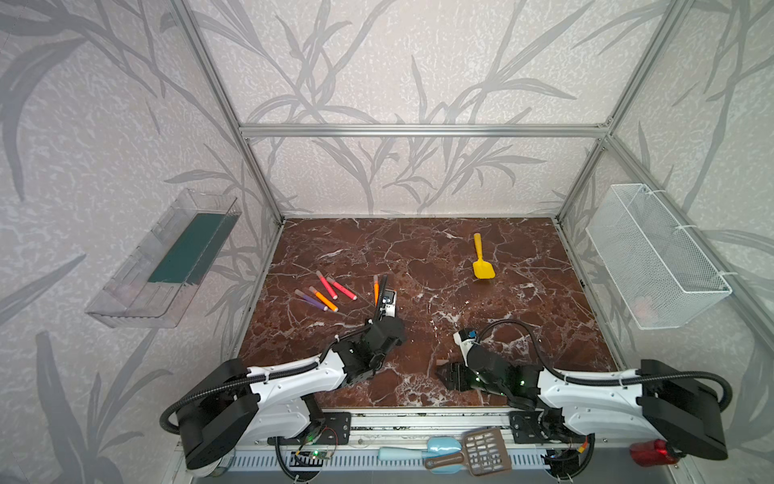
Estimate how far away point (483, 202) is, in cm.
124.2
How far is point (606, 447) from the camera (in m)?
0.73
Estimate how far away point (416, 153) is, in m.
1.07
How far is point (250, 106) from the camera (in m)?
0.92
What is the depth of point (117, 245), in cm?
58.8
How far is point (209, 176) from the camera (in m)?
0.86
